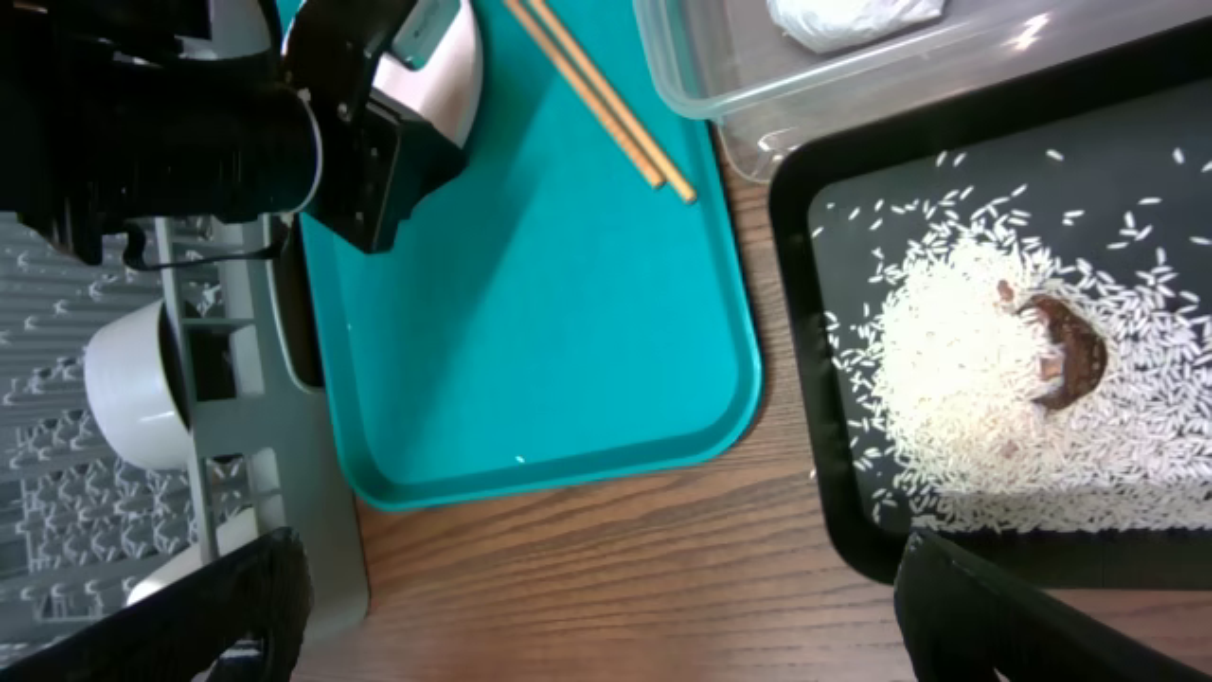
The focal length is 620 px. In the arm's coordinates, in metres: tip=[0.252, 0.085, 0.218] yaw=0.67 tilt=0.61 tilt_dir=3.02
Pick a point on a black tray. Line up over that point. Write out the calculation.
Black tray: at (1063, 559)
Where the gripper would land: (806, 411)
Gap right in the image: about 0.100 m
Gap up in the image: about -0.054 m
Image right, in the arm's axes = (cos(yaw), sin(yaw)) = (cos(0.67), sin(0.67)) = (0.784, 0.621)
Image up, in the arm's axes = (-sin(yaw), cos(yaw)) = (-0.621, 0.784)
Move = gap right * image right + gap up * image up = 0.100 * (0.784, 0.621) + (-0.054) * (-0.621, 0.784) = (0.112, 0.020) m
Goal = tip + move = (0.252, 0.085) + (0.112, 0.020) = (0.364, 0.105) m
Distance to move = sqrt(0.112^2 + 0.020^2) = 0.114 m
Lined up to begin with (within 0.02 m)? 0.114 >= 0.02, so no
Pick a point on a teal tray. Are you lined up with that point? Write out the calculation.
Teal tray: at (540, 353)
Where the gripper would land: (806, 411)
Gap right in the image: about -0.155 m
Gap up in the image: about 0.023 m
Image right, in the arm's axes = (cos(yaw), sin(yaw)) = (cos(0.67), sin(0.67)) = (0.784, 0.621)
Image up, in the arm's axes = (-sin(yaw), cos(yaw)) = (-0.621, 0.784)
Move = gap right * image right + gap up * image up = -0.155 * (0.784, 0.621) + 0.023 * (-0.621, 0.784) = (-0.136, -0.078) m
Goal = tip + move = (0.252, 0.085) + (-0.136, -0.078) = (0.116, 0.007) m
Distance to move = sqrt((-0.136)^2 + (-0.078)^2) = 0.157 m
Lined up (within 0.02 m)? 0.157 >= 0.02, so no
